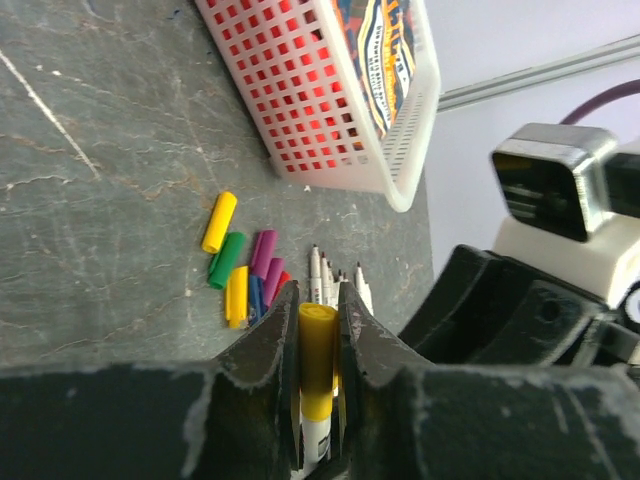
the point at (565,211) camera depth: 154 mm
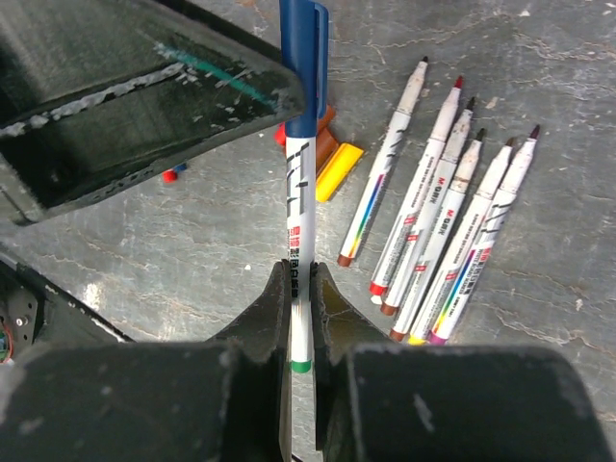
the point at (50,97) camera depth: 95 mm
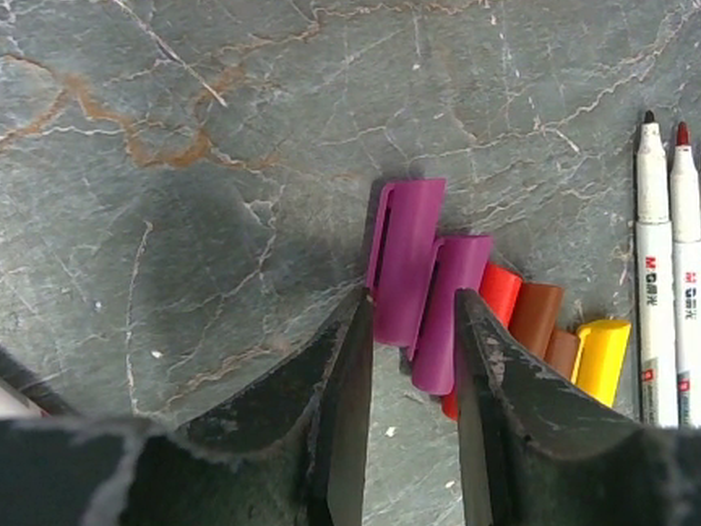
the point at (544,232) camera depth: 173 mm
